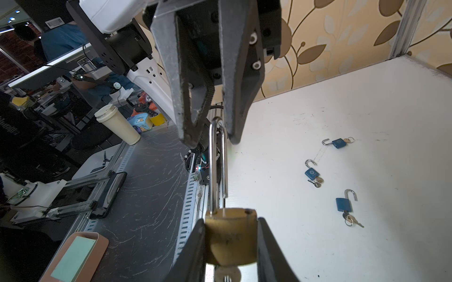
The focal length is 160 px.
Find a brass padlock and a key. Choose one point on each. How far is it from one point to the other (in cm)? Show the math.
Brass padlock: pixel (231, 234), depth: about 8.6 cm
Key: pixel (227, 272), depth: about 8.9 cm
Difference across the image: about 2.2 cm
Depth difference = 8.9 - 8.6 = 0.3 cm
Distance = sqrt(difference across the image^2 + depth difference^2) = sqrt(2.2^2 + 0.3^2) = 2.2 cm
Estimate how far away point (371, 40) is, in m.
0.618
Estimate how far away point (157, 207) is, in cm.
50.1
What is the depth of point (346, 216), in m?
0.332
